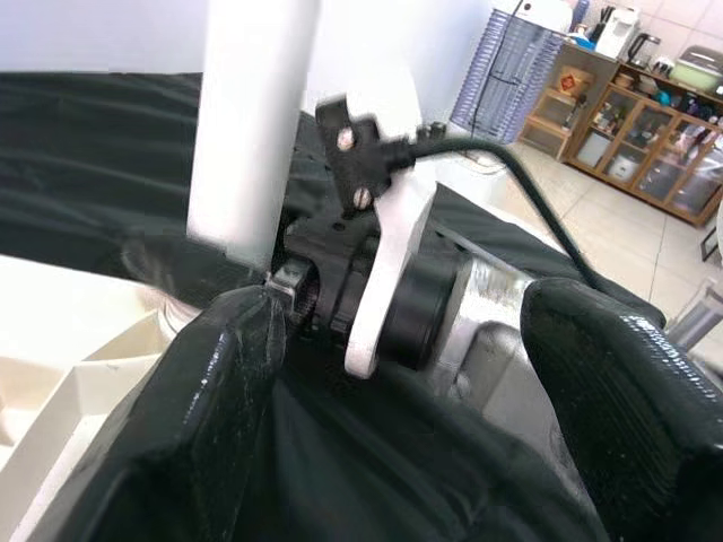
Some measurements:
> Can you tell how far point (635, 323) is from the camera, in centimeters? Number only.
7.2
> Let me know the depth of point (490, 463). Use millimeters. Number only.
254
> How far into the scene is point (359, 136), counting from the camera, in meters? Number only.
0.135
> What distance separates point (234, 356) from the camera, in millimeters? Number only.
71
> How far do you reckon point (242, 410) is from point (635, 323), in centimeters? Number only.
6.4
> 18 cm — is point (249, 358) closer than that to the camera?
Yes.
